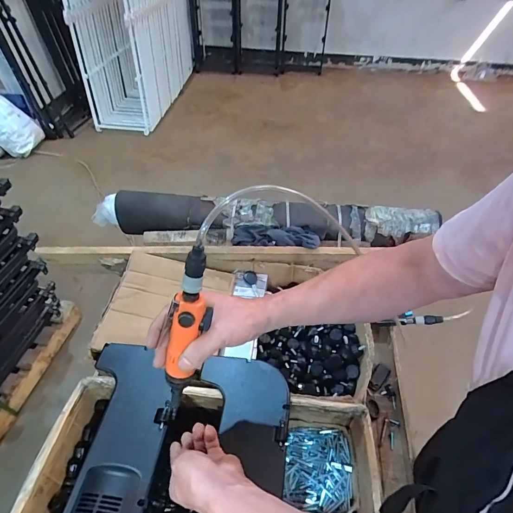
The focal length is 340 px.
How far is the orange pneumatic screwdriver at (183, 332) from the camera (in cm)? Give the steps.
Edges: (194, 246), (172, 420)
Actual span across the view ≈ 22.8 cm
Apparent span = √((194 - 172)² + (420 - 246)²) = 175 px
Depth = focal length × actual span / apparent span = 340 × 22.8 / 175 = 44.3 cm
